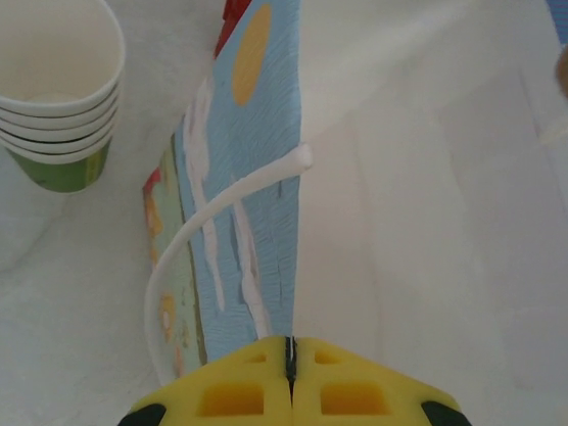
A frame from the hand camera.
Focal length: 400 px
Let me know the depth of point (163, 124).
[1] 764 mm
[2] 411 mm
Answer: [2]
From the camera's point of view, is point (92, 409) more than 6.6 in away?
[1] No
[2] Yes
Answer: [2]
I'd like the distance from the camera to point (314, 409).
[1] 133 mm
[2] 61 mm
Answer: [2]
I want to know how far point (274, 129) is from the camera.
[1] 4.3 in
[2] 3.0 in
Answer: [1]
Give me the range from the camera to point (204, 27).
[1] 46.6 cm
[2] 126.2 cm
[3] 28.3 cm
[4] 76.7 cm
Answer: [1]
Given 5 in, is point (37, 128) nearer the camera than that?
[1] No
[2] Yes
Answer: [1]
